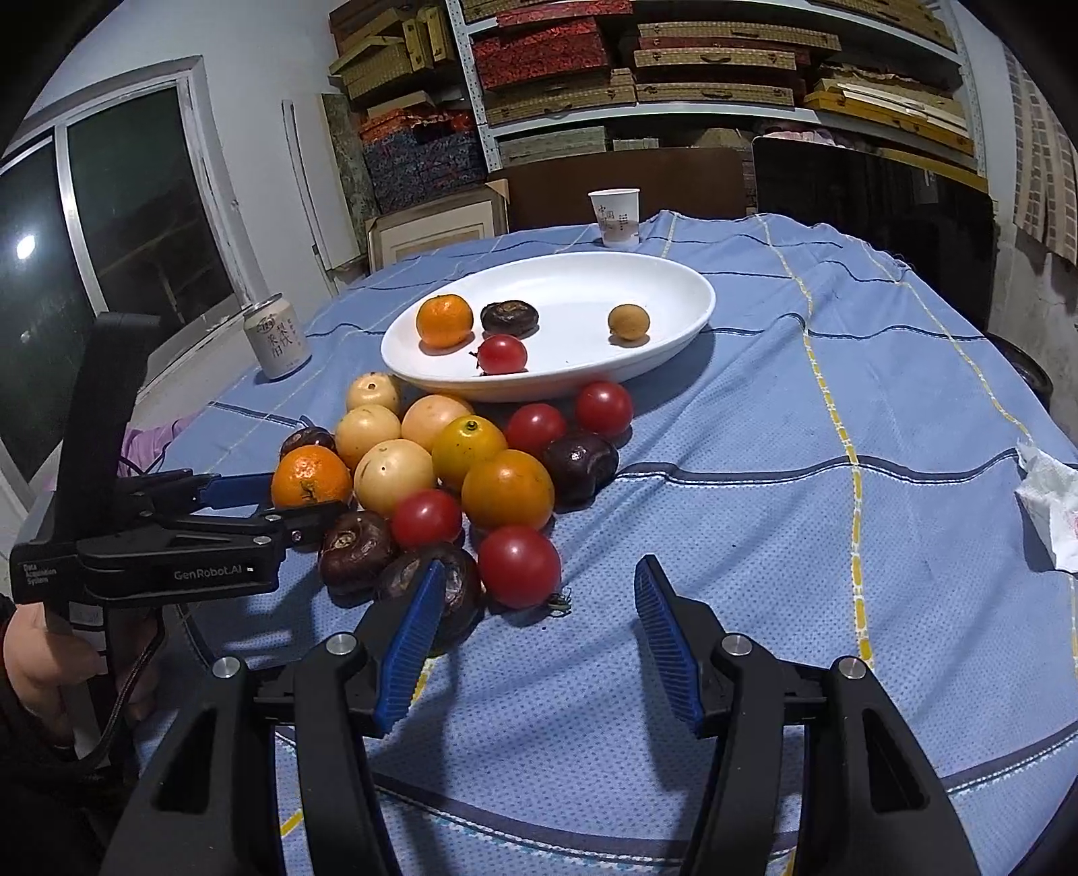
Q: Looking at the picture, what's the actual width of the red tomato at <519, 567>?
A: 2.8 centimetres
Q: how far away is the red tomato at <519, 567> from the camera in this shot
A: 13.9 centimetres
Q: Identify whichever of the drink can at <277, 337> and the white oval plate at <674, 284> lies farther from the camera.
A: the drink can
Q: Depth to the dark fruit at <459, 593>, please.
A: 13.7 centimetres
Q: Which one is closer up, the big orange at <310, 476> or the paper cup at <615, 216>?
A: the big orange
